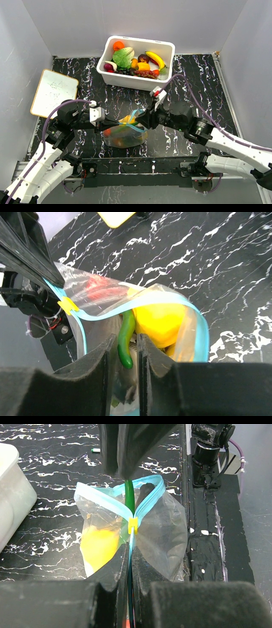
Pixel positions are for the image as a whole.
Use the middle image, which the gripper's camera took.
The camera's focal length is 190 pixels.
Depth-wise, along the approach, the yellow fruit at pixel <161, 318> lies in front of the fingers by 1.4 inches.
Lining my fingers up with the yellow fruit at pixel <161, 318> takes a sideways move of 1.3 inches to the right.
